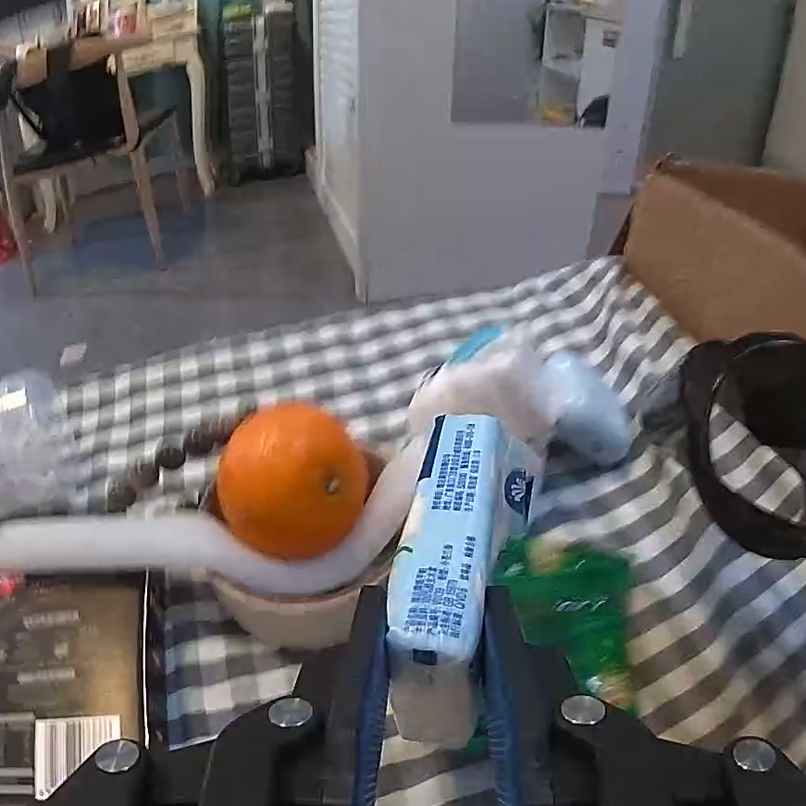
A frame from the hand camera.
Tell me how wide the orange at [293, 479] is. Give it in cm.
about 5.3 centimeters

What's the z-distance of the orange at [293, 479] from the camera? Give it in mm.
about 181 millimeters

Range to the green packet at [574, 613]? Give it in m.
about 0.177 meters

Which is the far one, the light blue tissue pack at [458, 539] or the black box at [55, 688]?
the black box

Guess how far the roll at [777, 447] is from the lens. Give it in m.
about 0.140 meters

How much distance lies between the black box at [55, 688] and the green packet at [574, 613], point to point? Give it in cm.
about 17.2 centimeters

